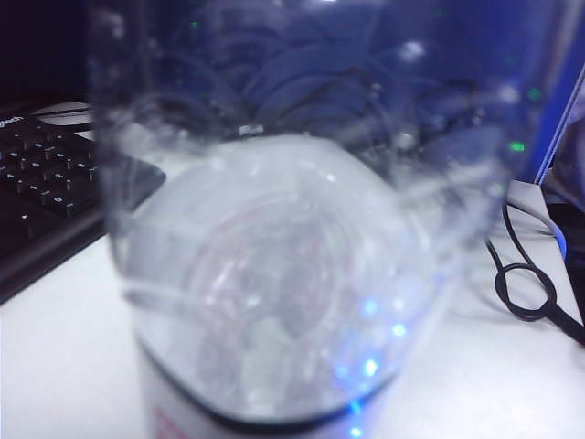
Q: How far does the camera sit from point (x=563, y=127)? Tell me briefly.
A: Point (x=563, y=127) has a depth from the camera of 34.4 cm.
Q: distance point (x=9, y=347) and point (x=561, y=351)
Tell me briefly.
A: Point (x=9, y=347) and point (x=561, y=351) are 26.4 cm apart.
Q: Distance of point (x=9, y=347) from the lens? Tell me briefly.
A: The scene depth at point (x=9, y=347) is 17.8 cm.
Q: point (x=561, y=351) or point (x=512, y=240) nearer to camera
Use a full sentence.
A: Between point (x=561, y=351) and point (x=512, y=240), the one closer to the camera is point (x=561, y=351).
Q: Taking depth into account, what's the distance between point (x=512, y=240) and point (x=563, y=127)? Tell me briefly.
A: distance from point (x=512, y=240) to point (x=563, y=127) is roughly 12.5 cm
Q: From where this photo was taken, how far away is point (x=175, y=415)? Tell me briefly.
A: The camera is separated from point (x=175, y=415) by 15.7 cm.
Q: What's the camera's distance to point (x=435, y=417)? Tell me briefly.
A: The z-distance from the camera to point (x=435, y=417) is 18.0 cm.
